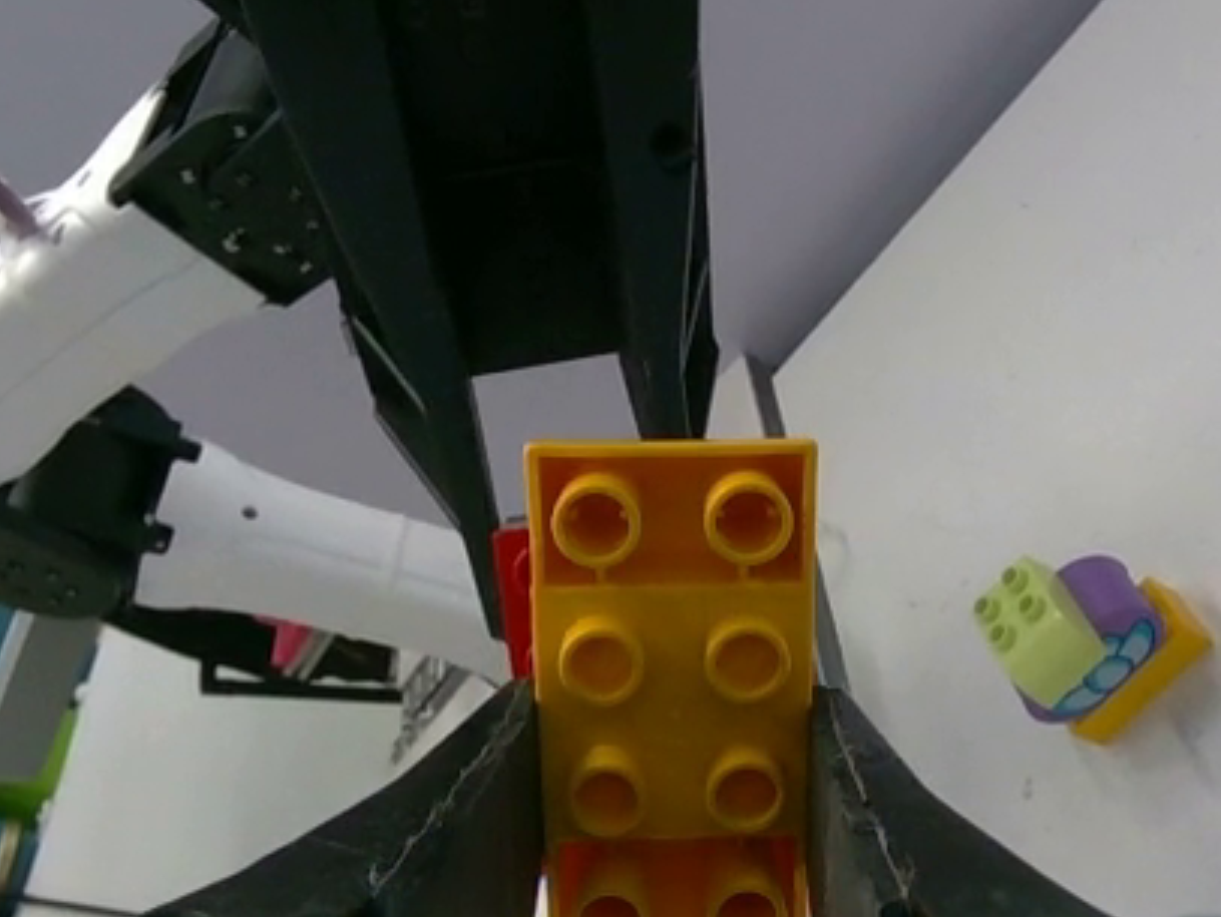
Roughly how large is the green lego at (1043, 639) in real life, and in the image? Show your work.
Physical size ~ 4.7 cm
Opposite edges: (1003, 578), (1074, 686)
Size in pixels = sqrt((1074 - 1003)**2 + (686 - 578)**2) = 129 px
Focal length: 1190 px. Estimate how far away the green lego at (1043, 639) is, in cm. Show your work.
Depth = focal length * physical size / size in pixels = 1190 * 4.7 / 129 = 43.4 cm
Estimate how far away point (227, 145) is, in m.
0.314
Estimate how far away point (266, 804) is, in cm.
240.8
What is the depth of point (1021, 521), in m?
0.568
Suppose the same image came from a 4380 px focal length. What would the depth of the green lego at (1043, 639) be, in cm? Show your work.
Depth = focal length * physical size / size in pixels = 4380 * 4.7 / 129 = 159.6 cm
